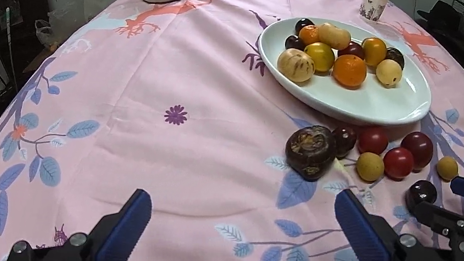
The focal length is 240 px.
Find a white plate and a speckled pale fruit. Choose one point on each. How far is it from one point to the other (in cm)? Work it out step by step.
White plate: pixel (376, 104), depth ≈ 26.4 cm
Speckled pale fruit: pixel (294, 64), depth ≈ 25.5 cm
Offset in the image plane ≈ 11.7 cm
Depth offset = 26.4 − 25.5 = 0.9 cm
Straight-line distance = √(offset in the image plane² + depth offset²) = √(11.7² + 0.9²) = 11.7 cm
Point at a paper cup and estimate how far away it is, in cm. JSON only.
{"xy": [376, 0], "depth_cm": 43.4}
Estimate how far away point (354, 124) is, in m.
0.238
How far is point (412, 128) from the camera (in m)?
0.247
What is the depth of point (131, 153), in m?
0.207
